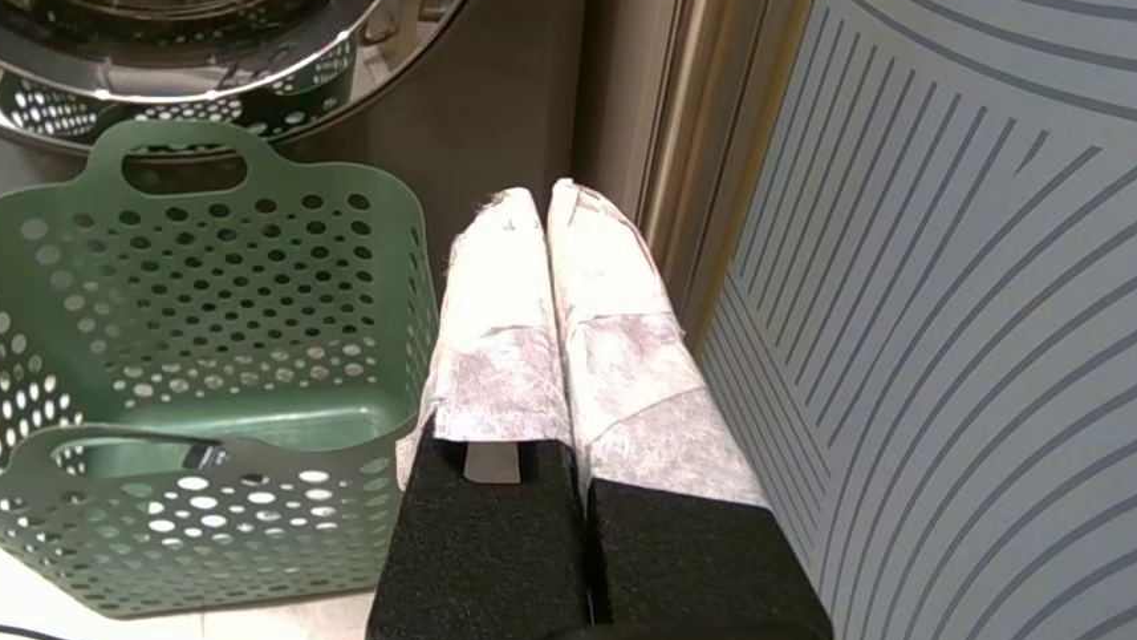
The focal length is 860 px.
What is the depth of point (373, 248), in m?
0.765
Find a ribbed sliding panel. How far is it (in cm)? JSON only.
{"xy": [1052, 233], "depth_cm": 24.4}
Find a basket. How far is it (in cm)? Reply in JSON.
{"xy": [178, 298], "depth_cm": 78.8}
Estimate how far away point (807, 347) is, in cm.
39.2
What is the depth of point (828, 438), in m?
0.388
